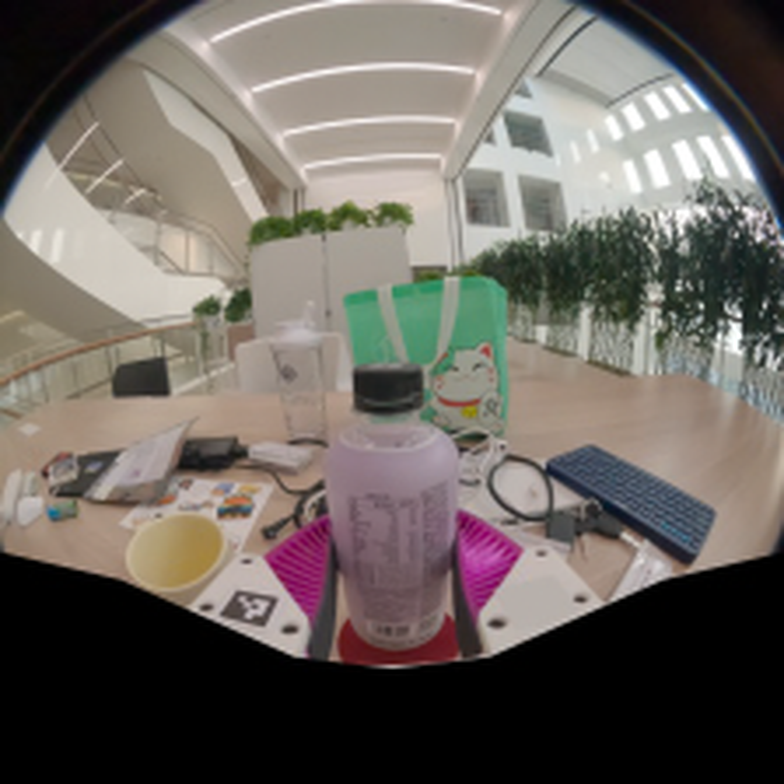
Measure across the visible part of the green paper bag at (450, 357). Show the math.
Physical span ≈ 24.4 cm
Opposite edges: (351, 357), (505, 357)
Span in pixels = 505 - 351 = 154 px
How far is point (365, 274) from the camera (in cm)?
256.3
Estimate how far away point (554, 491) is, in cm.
32.4
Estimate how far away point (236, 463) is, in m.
0.436
